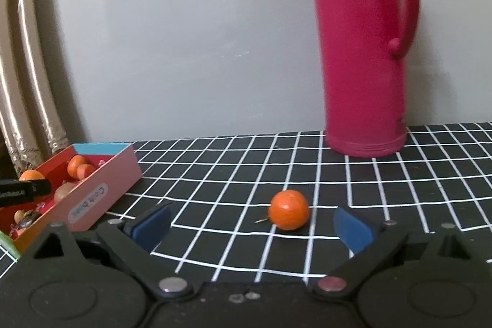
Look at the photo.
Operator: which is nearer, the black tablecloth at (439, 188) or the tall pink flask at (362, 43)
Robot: The black tablecloth.
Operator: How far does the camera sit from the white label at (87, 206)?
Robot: 28.7 cm.
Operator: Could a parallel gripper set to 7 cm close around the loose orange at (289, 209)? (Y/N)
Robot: Y.
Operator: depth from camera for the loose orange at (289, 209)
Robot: 24.3 cm.
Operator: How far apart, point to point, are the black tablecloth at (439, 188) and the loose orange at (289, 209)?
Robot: 18.9 cm.
